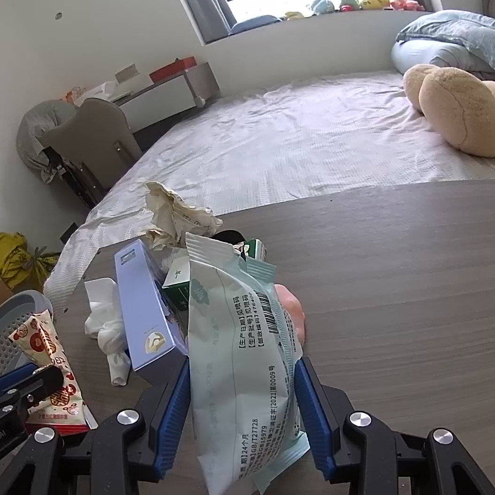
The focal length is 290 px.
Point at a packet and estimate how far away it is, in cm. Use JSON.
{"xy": [245, 348], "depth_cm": 10.4}
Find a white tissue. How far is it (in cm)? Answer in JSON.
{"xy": [104, 325], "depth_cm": 22.5}
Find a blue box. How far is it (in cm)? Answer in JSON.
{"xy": [156, 342], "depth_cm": 16.9}
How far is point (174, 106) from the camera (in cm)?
119.2
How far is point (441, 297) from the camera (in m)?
0.166
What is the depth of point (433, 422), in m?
0.120
